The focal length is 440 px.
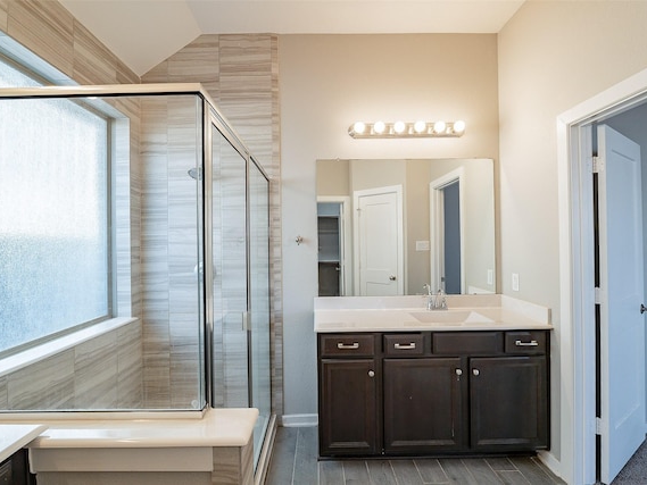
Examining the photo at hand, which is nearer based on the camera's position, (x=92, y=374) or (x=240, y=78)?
(x=92, y=374)

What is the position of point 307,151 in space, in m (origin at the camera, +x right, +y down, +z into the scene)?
(-0.11, -0.66, 3.22)

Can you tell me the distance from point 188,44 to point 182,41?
0.24 ft

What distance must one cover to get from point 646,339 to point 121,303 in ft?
10.9

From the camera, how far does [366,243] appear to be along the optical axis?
3.22 m

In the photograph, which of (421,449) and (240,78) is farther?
(240,78)

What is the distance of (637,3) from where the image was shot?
1754mm

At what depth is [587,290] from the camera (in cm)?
228

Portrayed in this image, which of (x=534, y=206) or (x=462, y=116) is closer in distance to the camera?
(x=534, y=206)

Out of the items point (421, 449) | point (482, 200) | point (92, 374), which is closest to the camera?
point (92, 374)

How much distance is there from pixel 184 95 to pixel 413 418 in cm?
210

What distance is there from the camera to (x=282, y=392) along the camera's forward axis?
126 inches

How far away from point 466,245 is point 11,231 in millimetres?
2682

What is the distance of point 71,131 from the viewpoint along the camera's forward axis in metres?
2.07

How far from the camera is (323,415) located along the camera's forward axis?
101 inches

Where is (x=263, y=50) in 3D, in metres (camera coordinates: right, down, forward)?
(-0.43, -1.39, 3.20)

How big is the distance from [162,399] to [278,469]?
100 centimetres

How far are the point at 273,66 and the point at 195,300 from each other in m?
2.10

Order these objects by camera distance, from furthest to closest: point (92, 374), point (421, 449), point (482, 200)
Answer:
point (482, 200)
point (421, 449)
point (92, 374)

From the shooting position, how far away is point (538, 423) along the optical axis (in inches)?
100.0

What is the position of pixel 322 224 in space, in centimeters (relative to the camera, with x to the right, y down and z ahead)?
(-1, -13, 322)

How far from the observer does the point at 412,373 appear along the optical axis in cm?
258

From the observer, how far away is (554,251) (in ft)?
7.94
